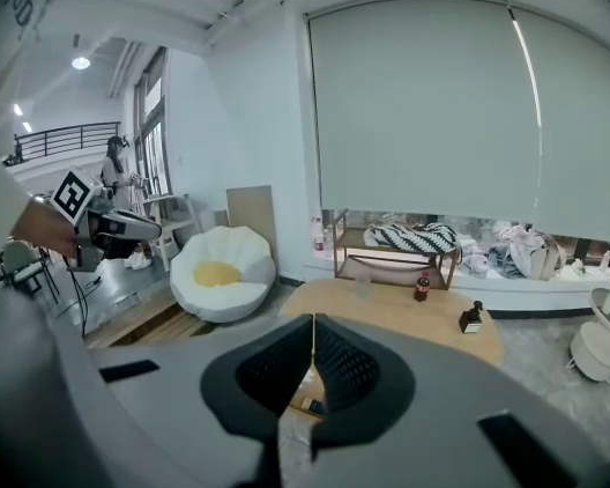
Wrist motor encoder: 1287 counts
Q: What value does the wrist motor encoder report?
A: 1287 counts
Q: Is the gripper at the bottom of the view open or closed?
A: The gripper is closed or very nearly closed, with its two dark jaws meeting near the tips.
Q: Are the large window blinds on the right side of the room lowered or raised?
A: The large blinds are lowered over most of the window.
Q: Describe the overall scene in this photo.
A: A gripper points into a bright, white-walled room with a wooden table holding a dark bottle and a small black container. A white flower-shaped seat with a yellow centre sits by the wall, and clothes or fabric are piled along the window ledge. On the left, an arm with a device and a square marker is visible, with a person standing farther back.
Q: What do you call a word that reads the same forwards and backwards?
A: A palindrome
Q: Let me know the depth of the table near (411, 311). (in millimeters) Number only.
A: 710
